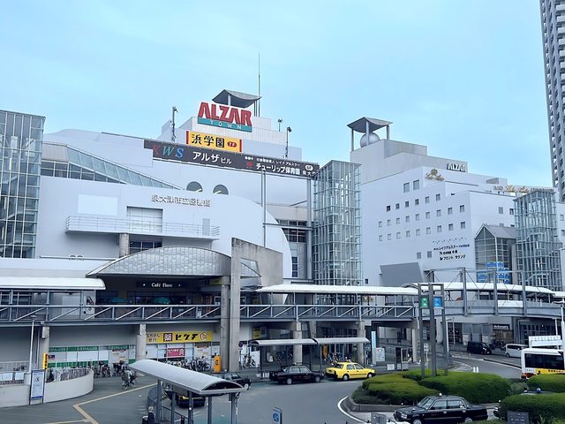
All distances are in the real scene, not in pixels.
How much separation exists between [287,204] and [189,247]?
27104mm

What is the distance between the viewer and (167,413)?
24.3 m

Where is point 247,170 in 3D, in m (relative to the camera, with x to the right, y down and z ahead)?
(-4.22, -5.07, 69.19)

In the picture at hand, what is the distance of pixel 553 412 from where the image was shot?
20656 mm

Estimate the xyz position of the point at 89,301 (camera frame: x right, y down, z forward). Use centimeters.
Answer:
(-1456, 676, 4316)

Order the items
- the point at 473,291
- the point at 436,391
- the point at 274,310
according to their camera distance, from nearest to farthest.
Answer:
the point at 436,391 < the point at 274,310 < the point at 473,291

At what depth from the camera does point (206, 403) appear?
28875mm

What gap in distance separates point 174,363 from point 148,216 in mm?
13731

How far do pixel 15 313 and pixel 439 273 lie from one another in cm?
5648

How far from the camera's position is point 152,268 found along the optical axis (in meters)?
43.8

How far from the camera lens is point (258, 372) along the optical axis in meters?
41.3

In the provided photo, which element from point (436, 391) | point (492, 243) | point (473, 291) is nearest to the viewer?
point (436, 391)

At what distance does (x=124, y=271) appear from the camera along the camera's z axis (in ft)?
141

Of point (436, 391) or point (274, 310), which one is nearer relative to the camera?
point (436, 391)

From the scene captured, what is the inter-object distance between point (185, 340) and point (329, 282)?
75.1 feet

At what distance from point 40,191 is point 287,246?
25.9 metres

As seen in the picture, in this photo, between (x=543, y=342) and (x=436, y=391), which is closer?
(x=436, y=391)

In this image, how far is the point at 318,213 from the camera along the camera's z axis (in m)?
66.2

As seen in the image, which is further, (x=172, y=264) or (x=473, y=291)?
(x=473, y=291)

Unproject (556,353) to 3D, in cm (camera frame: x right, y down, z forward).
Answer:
(1687, 872, 3519)

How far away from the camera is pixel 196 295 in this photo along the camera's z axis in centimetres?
5297

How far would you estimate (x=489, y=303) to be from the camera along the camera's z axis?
181 feet

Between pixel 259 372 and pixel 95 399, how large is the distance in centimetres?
1297
